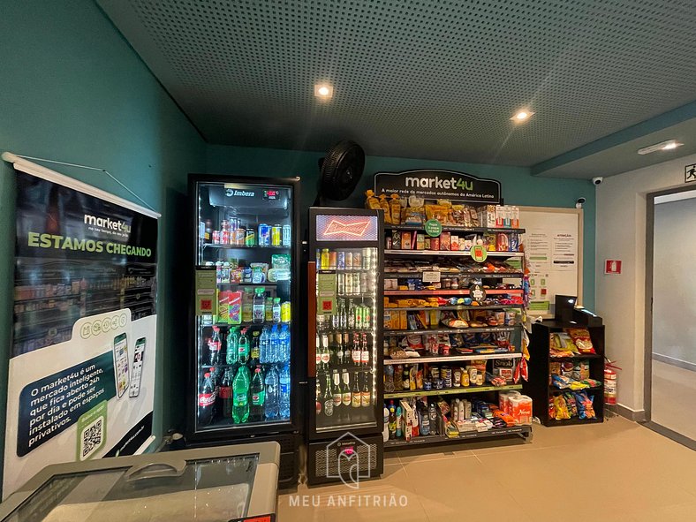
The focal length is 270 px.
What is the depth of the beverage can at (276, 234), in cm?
216.6
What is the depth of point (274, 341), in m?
2.154
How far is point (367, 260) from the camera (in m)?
2.387
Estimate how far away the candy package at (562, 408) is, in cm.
287.3
